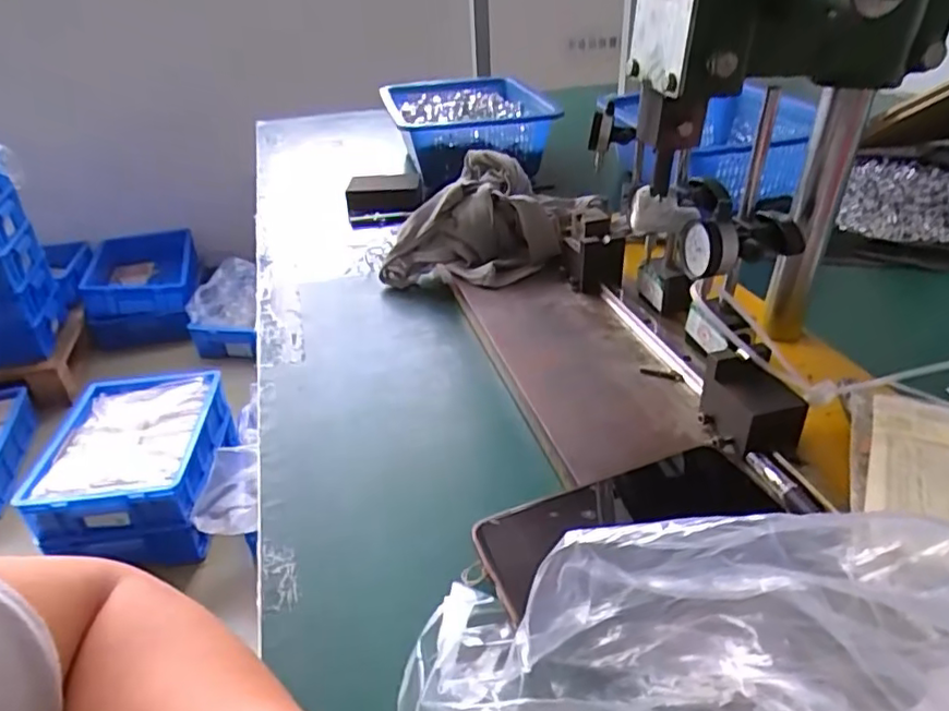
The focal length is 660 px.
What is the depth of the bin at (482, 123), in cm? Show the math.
Opposite edges: (402, 137), (563, 112)
Real size ~ 24.6 cm
Size in pixels = sqrt((563 - 402)**2 + (137 - 112)**2) = 163 px
Depth = focal length * real size / size in pixels = 660 * 24.6 / 163 = 99.6 cm
